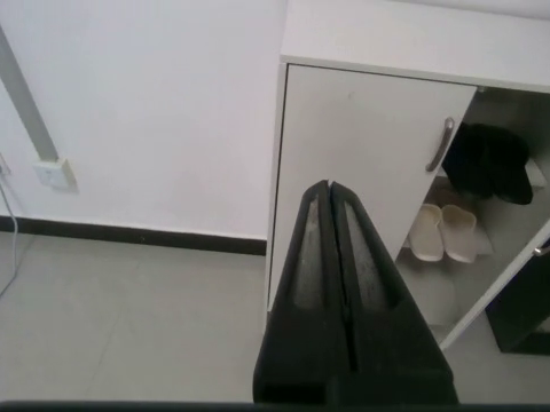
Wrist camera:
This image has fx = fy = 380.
Q1. what depth is the cabinet near (438, 46) at
(in cm) Answer in JSON.
A1. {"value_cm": 40.7}

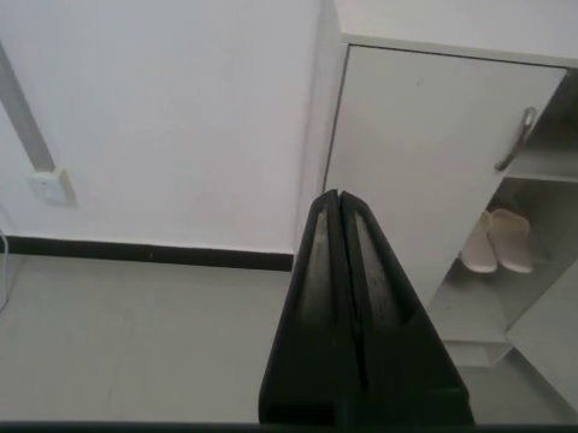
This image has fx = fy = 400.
Q2. what depth is the slim handle near (519, 138) at
(in cm) Answer in JSON.
A2. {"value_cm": 38.2}

